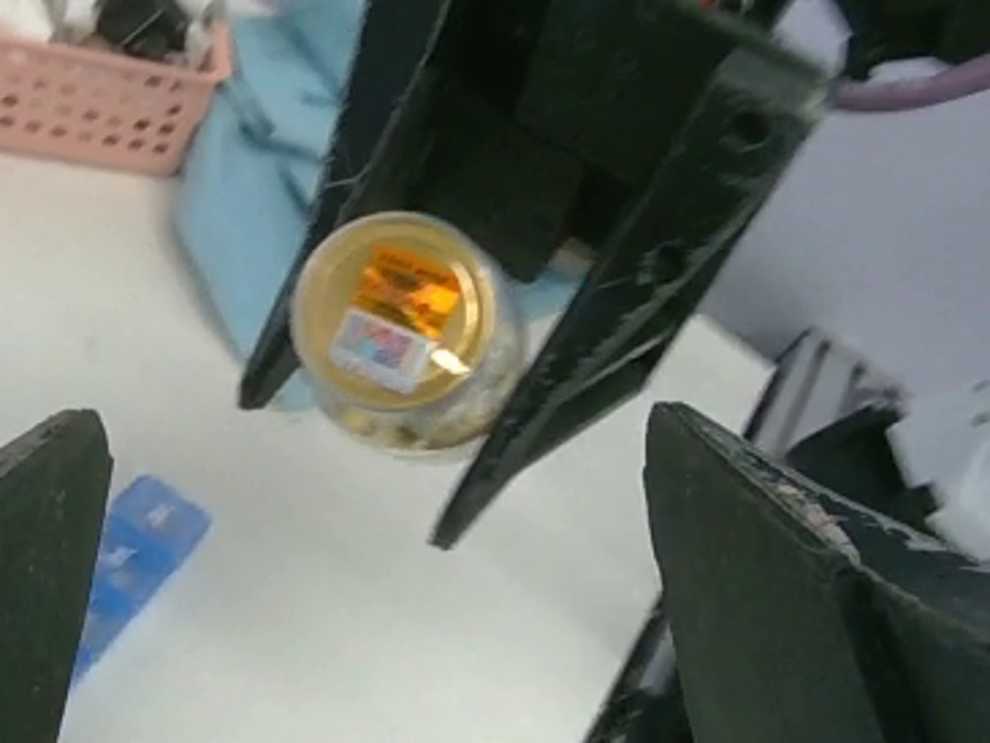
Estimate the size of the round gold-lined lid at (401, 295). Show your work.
Real size ≈ 3.8 cm
Opposite edges: (350, 399), (438, 222)
Size in the image = √((438 - 350)² + (399 - 222)²) = 198 px
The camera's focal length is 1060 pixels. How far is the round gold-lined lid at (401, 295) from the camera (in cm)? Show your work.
Distance from the camera = focal length × real size / size in the image = 1060 × 3.8 / 198 = 20.3 cm
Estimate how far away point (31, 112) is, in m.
0.60
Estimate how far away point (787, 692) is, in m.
0.10
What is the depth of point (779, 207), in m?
0.77
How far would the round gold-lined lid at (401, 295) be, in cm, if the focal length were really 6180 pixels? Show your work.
Distance from the camera = focal length × real size / size in the image = 6180 × 3.8 / 198 = 118.6 cm
